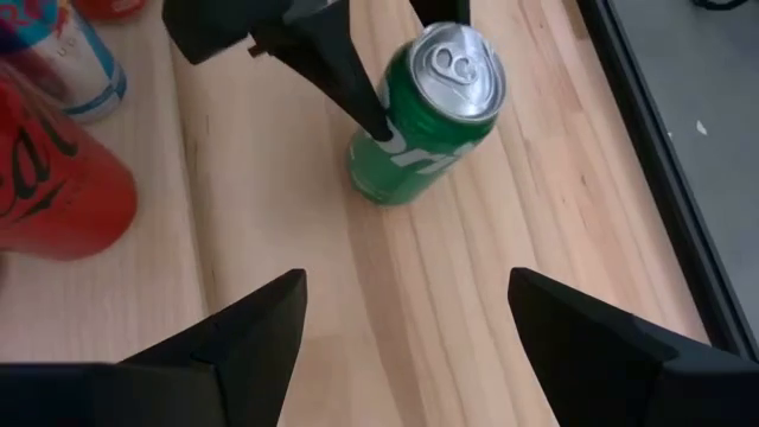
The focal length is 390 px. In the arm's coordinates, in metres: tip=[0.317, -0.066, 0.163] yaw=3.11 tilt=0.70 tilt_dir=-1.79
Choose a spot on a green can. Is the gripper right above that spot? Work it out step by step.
Green can: at (441, 90)
Going straight down, the gripper lands at: (353, 317)
Offset right in the image ~ 0.027 m
Offset up in the image ~ 0.097 m
Image right, in the arm's axes = (cos(yaw), sin(yaw)) = (cos(3.11), sin(3.11)) = (-1.000, 0.032)
Image up, in the arm's axes = (-sin(yaw), cos(yaw)) = (-0.032, -1.000)
Move = offset right * image right + offset up * image up = 0.027 * (-1.000, 0.032) + 0.097 * (-0.032, -1.000) = (-0.030, -0.096) m
Target = tip + move = (0.317, -0.066) + (-0.030, -0.096) = (0.287, -0.162) m
Distance to move = sqrt((-0.030)**2 + (-0.096)**2) = 0.101 m
Lined up (within 0.02 m)? 0.101 >= 0.02, so no
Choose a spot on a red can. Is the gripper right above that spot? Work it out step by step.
Red can: at (67, 184)
Going straight down, the gripper lands at: (353, 317)
Offset right in the image ~ -0.131 m
Offset up in the image ~ 0.045 m
Image right, in the arm's axes = (cos(yaw), sin(yaw)) = (cos(3.11), sin(3.11)) = (-1.000, 0.032)
Image up, in the arm's axes = (-sin(yaw), cos(yaw)) = (-0.032, -1.000)
Move = offset right * image right + offset up * image up = -0.131 * (-1.000, 0.032) + 0.045 * (-0.032, -1.000) = (0.130, -0.049) m
Target = tip + move = (0.317, -0.066) + (0.130, -0.049) = (0.447, -0.115) m
Distance to move = sqrt(0.130**2 + (-0.049)**2) = 0.139 m
Lined up (within 0.02 m)? 0.139 >= 0.02, so no
